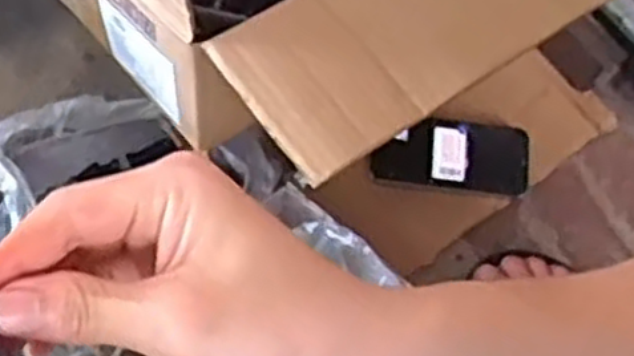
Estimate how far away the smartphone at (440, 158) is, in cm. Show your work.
Edge pixels: (370, 154), (529, 173)
True size across the line of sight: about 14.9 cm
Size in pixels = sqrt((529 - 370)^2 + (173 - 154)^2) = 160 px
Focal length: about 940 px
Distance from the camera = focal length * true size / size in pixels = 940 * 14.9 / 160 = 87.5 cm
